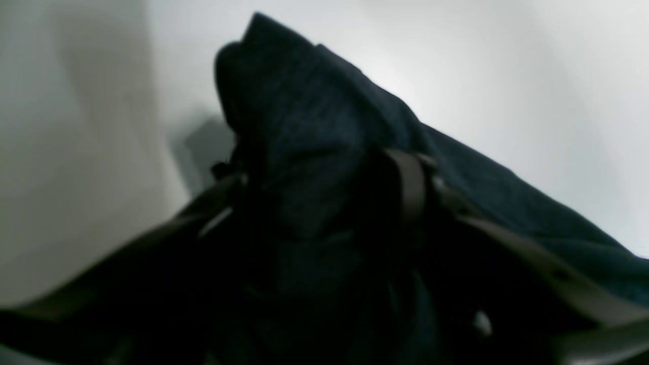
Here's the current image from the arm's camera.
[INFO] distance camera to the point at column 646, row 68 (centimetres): 17.8
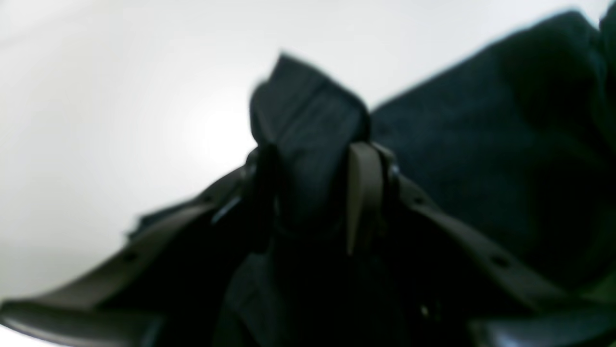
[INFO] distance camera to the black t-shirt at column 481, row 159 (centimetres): 16.8
